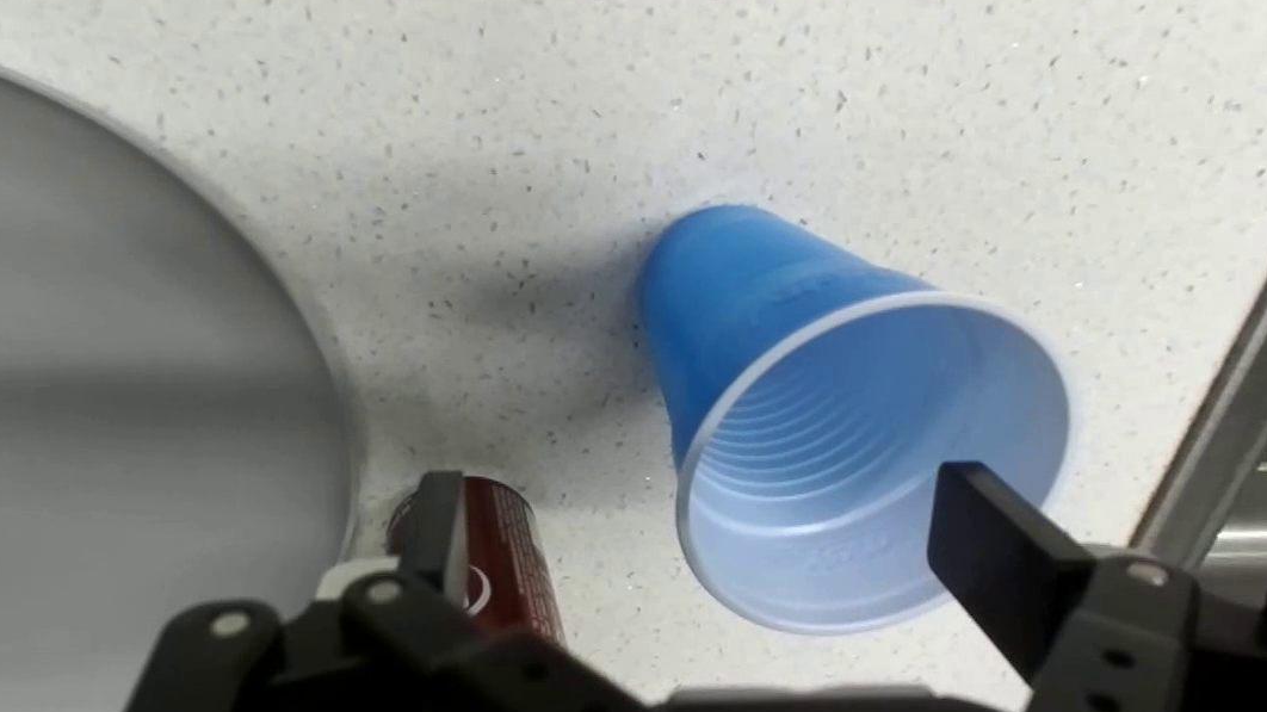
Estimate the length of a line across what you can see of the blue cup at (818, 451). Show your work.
Actual size ≈ 8.7 cm
Edge pixels: (750, 618), (892, 271)
Size in the image = √((892 − 750)² + (618 − 271)²) = 375 px
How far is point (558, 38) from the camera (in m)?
0.252
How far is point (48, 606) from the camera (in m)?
0.317
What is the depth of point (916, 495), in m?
0.234
